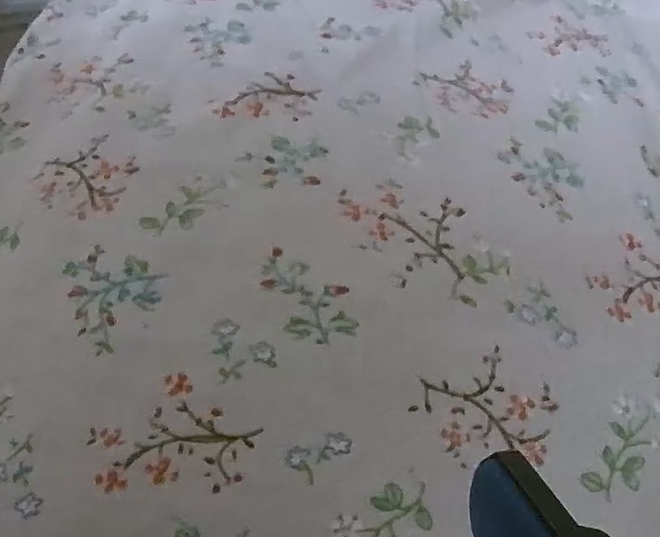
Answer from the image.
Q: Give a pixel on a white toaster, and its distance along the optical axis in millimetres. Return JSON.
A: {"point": null, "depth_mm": null}
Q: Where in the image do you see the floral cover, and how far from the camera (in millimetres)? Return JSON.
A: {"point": [391, 241], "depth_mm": 257}
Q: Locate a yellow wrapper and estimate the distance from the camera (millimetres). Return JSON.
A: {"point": null, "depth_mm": null}
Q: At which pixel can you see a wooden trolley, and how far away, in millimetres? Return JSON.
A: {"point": null, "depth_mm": null}
